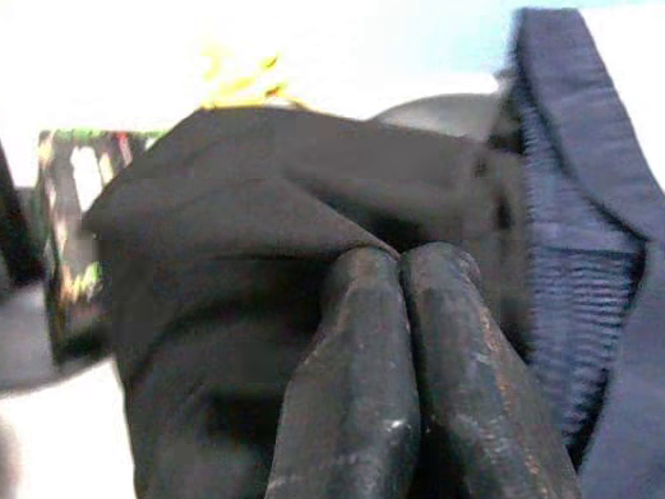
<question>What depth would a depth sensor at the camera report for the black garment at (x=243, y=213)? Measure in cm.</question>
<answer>The image puts the black garment at (x=243, y=213) at a depth of 10.6 cm.</answer>
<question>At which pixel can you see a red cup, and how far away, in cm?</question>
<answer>I'd need a view that shows the red cup, and this one doesn't.</answer>
